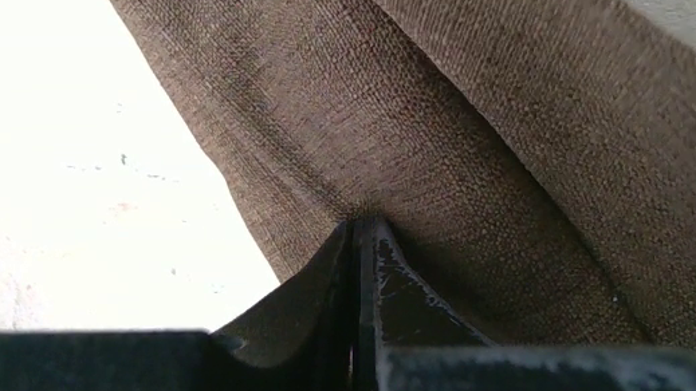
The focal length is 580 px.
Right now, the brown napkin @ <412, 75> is 4.8 cm from the gripper tips.
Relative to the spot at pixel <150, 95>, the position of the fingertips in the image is lower.
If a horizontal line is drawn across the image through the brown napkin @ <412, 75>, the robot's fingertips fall below it.
